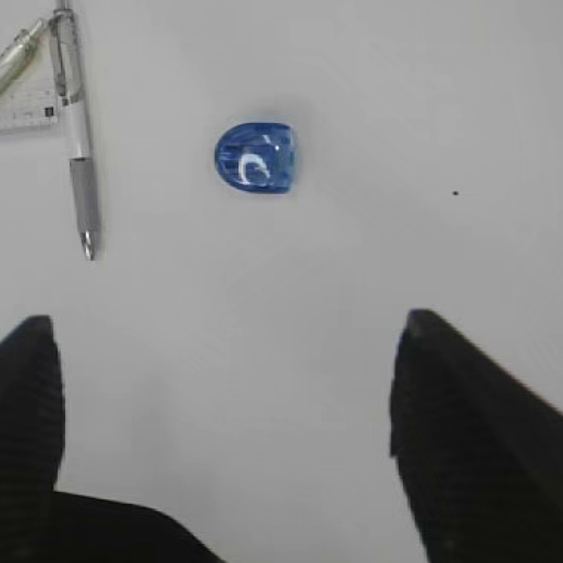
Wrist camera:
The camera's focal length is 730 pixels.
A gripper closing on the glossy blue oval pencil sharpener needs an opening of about 4.0 cm.
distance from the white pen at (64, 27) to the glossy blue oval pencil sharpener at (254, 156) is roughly 12.9 cm
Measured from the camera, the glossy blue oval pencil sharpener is 37.1 cm away.
